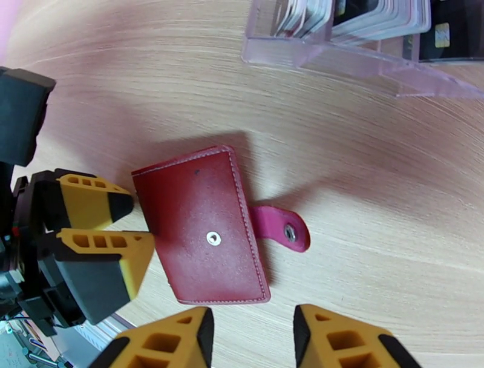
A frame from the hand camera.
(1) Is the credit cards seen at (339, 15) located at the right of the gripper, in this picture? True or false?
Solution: true
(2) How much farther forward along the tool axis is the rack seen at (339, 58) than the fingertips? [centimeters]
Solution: 8.1
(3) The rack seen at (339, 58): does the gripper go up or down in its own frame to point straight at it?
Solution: up
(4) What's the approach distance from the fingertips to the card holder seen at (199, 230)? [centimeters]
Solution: 6.8
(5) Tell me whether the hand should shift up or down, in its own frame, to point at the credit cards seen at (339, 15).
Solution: up
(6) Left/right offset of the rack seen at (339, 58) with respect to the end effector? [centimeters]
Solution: right: 4.6
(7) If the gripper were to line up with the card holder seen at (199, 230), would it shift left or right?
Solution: left
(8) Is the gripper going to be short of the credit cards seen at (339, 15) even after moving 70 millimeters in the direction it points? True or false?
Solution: false
